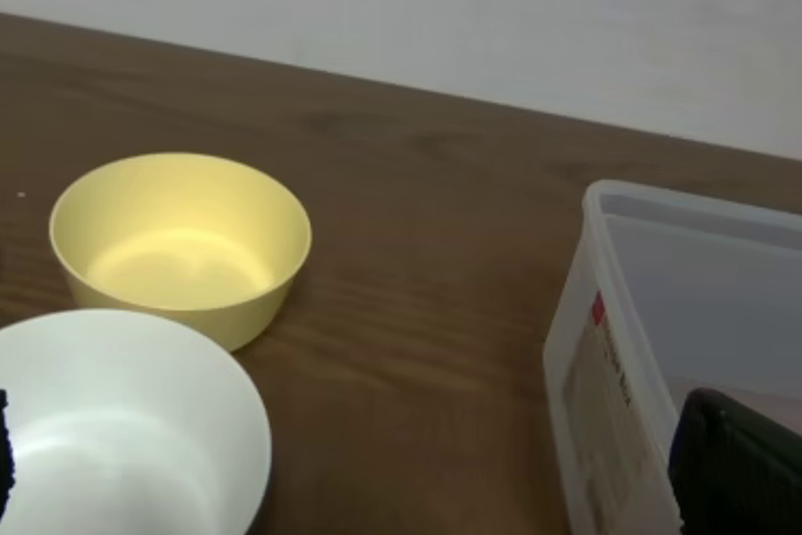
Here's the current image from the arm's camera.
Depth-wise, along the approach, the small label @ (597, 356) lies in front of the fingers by 13.0 cm.
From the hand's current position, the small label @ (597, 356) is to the right.
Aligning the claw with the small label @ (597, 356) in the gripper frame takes 9.8 cm right and 9.8 cm down.
